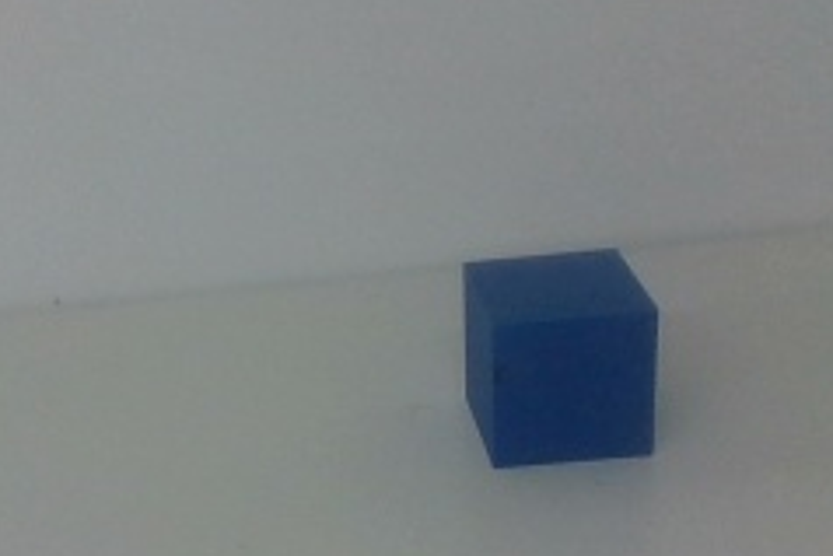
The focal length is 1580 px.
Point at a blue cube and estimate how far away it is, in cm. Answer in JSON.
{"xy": [565, 330], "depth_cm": 47.3}
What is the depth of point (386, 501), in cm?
48.5
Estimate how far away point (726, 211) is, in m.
0.636
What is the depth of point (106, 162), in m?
0.614
